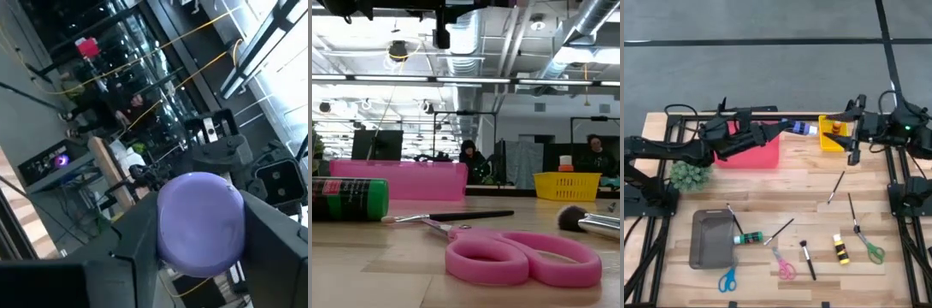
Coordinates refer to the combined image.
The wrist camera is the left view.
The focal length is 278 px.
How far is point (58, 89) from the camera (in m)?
4.872
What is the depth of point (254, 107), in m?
4.627
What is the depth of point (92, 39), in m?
4.336
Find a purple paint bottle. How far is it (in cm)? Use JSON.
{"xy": [199, 223], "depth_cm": 8.8}
